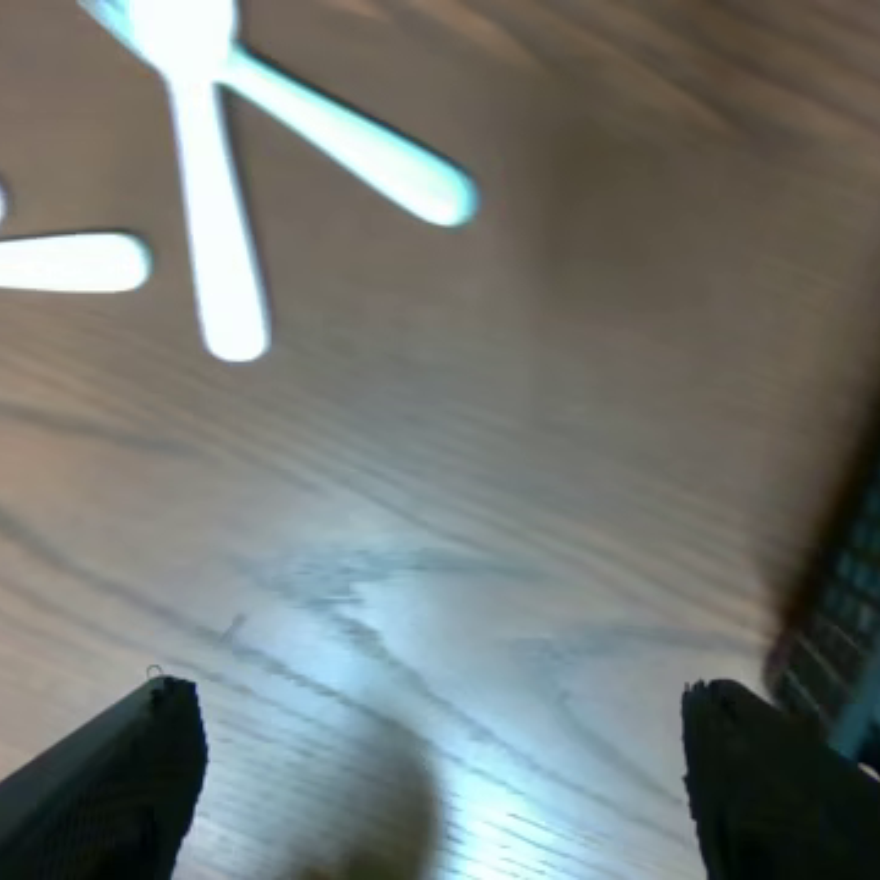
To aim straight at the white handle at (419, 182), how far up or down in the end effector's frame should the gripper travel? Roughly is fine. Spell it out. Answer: up: three centimetres
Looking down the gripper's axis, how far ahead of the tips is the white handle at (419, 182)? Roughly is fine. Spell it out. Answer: twenty-four centimetres
